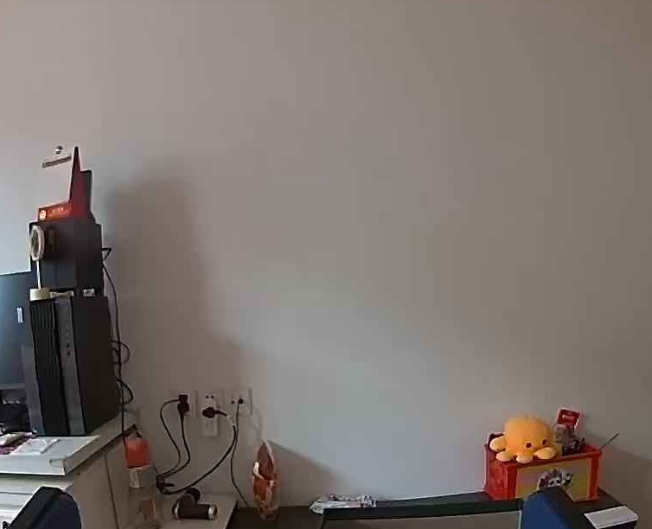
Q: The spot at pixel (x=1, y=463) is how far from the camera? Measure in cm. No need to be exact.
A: approximately 101 centimeters
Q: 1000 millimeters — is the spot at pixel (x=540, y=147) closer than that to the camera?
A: no
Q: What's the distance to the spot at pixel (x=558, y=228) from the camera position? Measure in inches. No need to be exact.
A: approximately 65 inches
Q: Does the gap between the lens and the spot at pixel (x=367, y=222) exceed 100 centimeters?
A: yes
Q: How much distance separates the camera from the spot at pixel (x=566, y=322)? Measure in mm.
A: approximately 1619 millimeters
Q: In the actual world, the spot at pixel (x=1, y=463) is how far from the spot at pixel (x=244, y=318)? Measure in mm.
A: approximately 825 millimeters
